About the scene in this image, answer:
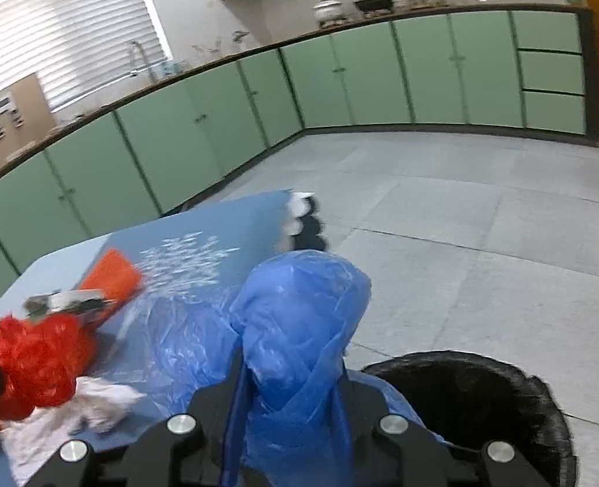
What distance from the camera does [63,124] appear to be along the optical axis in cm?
154.6

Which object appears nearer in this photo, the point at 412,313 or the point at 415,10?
the point at 412,313

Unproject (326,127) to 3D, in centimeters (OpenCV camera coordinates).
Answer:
(20.4, -86.4, 256.2)

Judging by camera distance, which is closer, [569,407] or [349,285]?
[349,285]

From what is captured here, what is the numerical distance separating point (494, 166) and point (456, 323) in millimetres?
986

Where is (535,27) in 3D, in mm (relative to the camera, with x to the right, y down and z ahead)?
(1192, -1119, 1252)

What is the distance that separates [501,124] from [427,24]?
0.698 meters

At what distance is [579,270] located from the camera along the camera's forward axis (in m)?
0.811

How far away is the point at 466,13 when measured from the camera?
1.456 metres

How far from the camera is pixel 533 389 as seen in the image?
334 millimetres

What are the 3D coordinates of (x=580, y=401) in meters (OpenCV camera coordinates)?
(0.601, 0.315, 0.521)

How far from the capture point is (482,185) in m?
1.350

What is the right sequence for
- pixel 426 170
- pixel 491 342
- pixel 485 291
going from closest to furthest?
pixel 491 342, pixel 485 291, pixel 426 170

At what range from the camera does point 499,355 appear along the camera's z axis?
27.76 inches

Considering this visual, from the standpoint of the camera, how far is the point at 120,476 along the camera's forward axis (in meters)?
0.057

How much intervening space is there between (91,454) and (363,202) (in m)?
1.499

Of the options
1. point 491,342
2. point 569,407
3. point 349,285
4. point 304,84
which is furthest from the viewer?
point 304,84

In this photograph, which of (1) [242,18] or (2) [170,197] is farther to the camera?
(1) [242,18]

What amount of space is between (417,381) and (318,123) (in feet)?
7.874

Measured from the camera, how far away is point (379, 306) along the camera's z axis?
0.963 meters

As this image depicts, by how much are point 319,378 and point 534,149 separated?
76.37 inches

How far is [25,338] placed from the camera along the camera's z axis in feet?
0.476

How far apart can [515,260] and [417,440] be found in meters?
1.075
